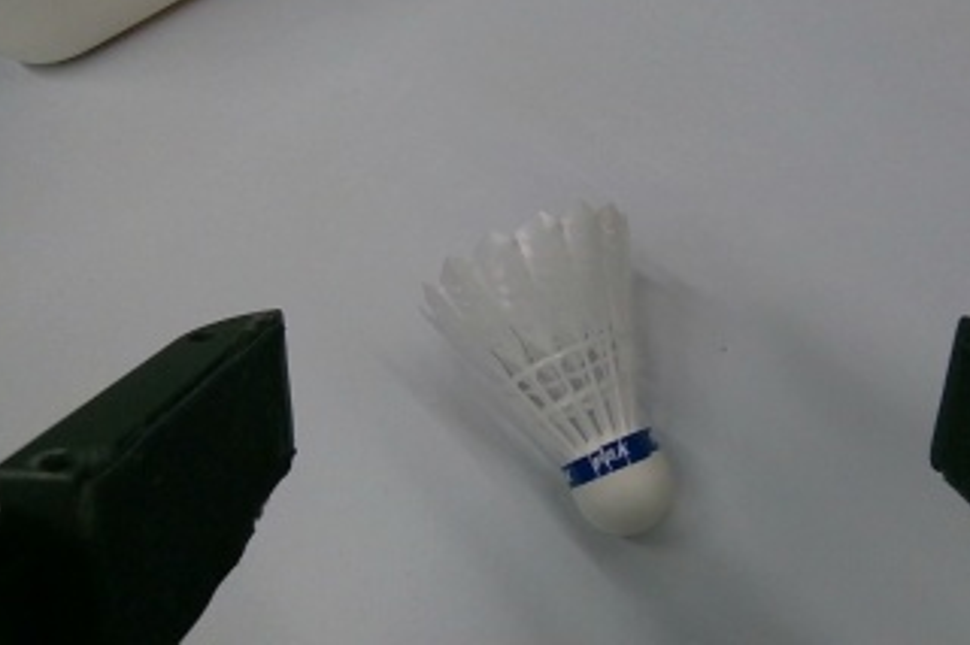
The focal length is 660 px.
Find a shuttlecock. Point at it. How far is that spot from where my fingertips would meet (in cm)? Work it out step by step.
Where the fingertips would meet: at (596, 319), depth ≈ 11.2 cm
Shuttlecock: at (571, 358), depth ≈ 16.3 cm
Ahead = object depth − fingertip depth = 16.3 − 11.2 = 5.1 cm
Right of the fingertips ≈ -0.2 cm
Down from the fingertips ≈ 1.3 cm
Straight-line distance = √(ahead² + right² + down²) = √(5.1² + (-0.2)² + 1.3²) = 5.3 cm
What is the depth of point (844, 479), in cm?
17.2
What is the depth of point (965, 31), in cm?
26.3
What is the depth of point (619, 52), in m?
0.278
